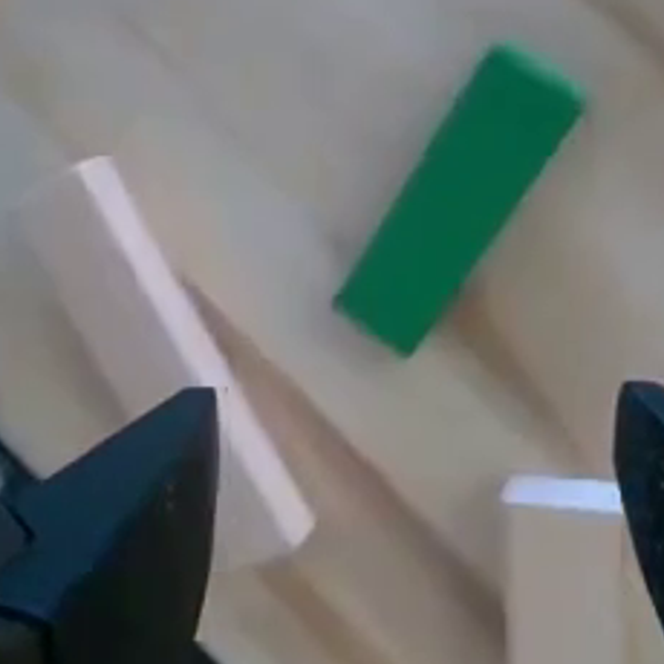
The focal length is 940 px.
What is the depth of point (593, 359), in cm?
22.7
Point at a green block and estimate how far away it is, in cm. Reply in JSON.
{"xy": [457, 200], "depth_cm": 21.6}
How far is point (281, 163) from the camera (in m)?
0.240
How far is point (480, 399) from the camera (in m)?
0.240
